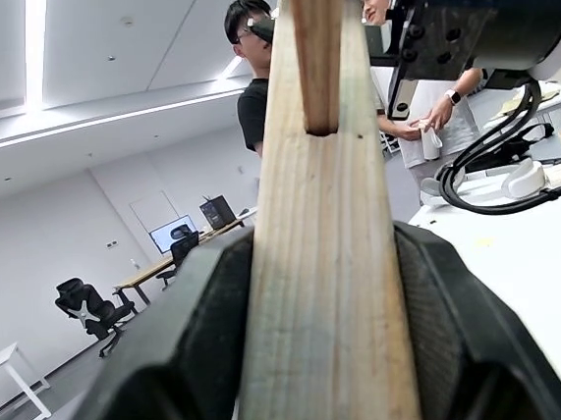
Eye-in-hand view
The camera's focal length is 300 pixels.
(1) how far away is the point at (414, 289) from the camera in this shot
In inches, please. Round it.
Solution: About 3 inches.
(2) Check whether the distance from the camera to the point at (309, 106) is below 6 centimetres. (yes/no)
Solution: no
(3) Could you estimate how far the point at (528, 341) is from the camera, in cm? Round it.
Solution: Roughly 5 centimetres from the viewpoint.
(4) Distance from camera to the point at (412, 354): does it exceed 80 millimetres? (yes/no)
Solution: no
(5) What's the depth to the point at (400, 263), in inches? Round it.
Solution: Looks like 3 inches.
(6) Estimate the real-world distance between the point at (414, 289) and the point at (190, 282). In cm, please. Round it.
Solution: Around 5 centimetres, point to point.
